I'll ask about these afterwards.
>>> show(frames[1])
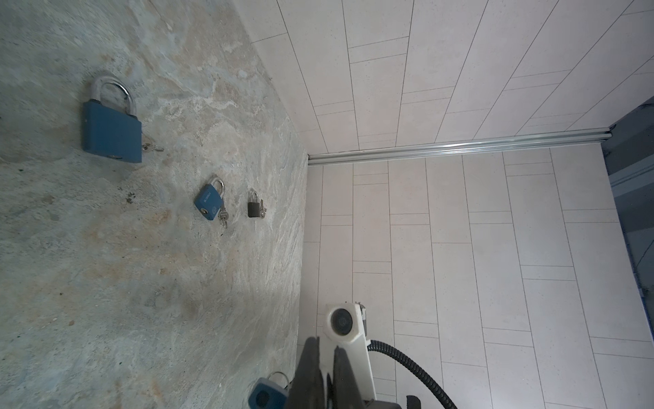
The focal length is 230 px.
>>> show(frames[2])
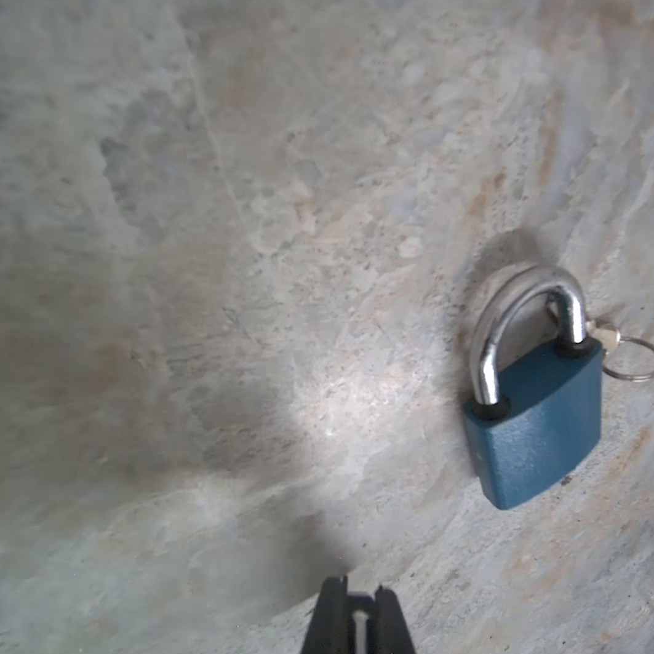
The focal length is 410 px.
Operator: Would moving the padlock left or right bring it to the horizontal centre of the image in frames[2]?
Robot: Left.
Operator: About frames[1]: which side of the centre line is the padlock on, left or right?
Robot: Left.
